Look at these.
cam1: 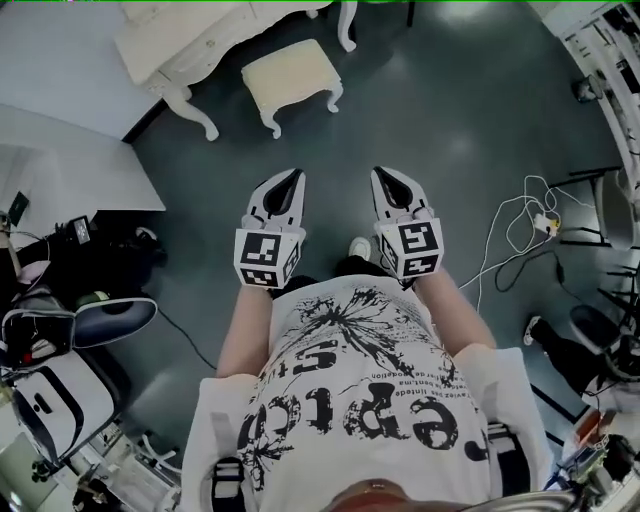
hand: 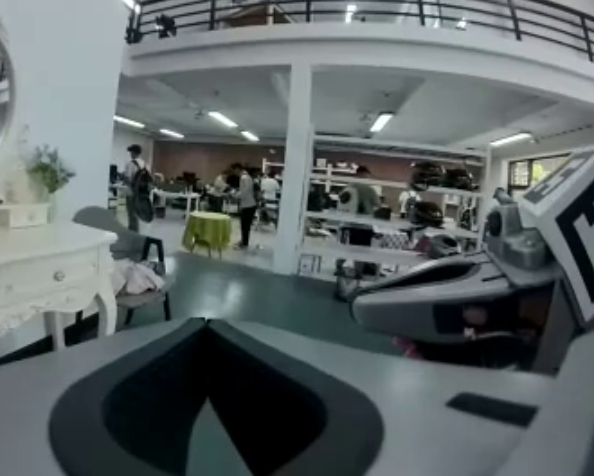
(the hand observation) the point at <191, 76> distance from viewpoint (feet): 9.3
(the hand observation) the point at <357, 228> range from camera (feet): 10.5
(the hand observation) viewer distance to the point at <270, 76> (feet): 9.4
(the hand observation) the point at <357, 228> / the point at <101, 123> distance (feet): 8.9
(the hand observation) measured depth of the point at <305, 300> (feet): 7.9
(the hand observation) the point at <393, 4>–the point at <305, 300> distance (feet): 11.2
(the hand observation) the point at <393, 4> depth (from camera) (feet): 8.7
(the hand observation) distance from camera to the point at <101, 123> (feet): 3.6
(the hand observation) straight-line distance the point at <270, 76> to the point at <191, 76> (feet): 3.3
